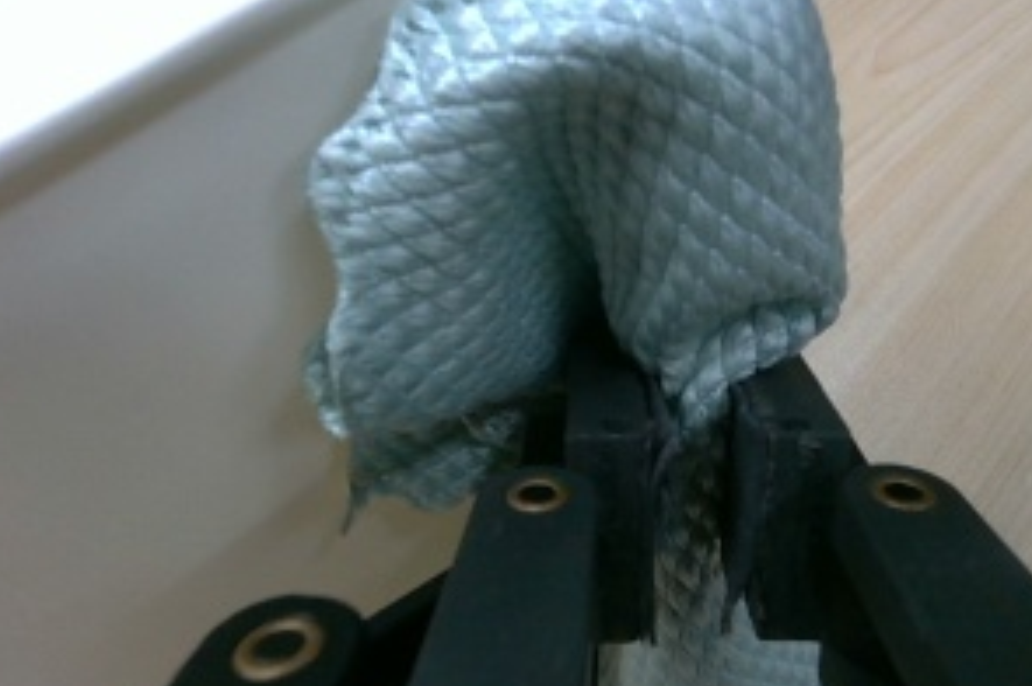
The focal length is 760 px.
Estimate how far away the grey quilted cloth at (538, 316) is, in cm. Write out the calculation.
True size ≈ 5.8 cm
Endpoints: (334, 316), (834, 316)
Size in pixels = 834 - 334 = 500 px
Distance from the camera = focal length · true size / size in pixels = 760 · 5.8 / 500 = 8.8 cm
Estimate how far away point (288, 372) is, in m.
0.095
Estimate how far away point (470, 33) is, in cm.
7.8
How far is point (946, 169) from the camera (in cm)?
24.5
